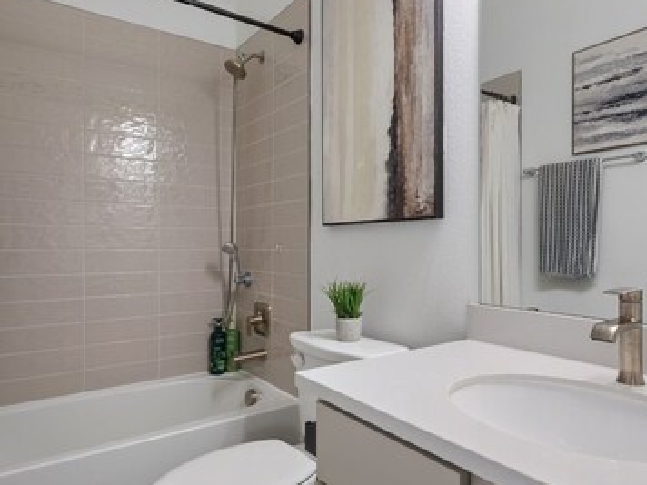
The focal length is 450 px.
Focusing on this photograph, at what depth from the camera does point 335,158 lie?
1.59 meters

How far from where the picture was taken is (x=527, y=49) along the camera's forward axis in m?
1.05

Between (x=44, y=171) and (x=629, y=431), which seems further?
(x=44, y=171)

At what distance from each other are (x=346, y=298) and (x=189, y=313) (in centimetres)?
118

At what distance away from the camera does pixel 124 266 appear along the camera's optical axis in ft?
6.94

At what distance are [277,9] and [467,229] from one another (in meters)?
1.43

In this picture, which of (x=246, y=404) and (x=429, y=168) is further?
(x=246, y=404)

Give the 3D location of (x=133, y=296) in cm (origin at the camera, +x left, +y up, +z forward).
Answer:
(87, -26, 213)

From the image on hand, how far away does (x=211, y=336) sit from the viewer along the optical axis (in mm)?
2262

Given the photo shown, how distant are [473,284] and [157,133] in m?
1.69

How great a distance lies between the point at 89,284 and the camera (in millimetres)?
2042

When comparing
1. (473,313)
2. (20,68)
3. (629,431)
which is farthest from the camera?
(20,68)

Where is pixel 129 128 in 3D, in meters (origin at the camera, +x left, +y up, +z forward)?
(0.88, 0.53, 2.13)

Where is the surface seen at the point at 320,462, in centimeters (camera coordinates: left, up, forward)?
(0, -40, 80)

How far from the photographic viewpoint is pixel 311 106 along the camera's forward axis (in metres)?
1.78

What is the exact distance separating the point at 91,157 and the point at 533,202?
1.85m

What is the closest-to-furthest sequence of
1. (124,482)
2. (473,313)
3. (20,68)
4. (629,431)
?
(629,431) < (473,313) < (124,482) < (20,68)

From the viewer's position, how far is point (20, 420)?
1.84 meters

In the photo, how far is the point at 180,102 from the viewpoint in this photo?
7.37ft

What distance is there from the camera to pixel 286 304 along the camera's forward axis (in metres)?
1.95

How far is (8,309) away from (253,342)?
1014 mm

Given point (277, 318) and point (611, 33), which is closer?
point (611, 33)

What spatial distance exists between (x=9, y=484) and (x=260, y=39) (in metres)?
1.96
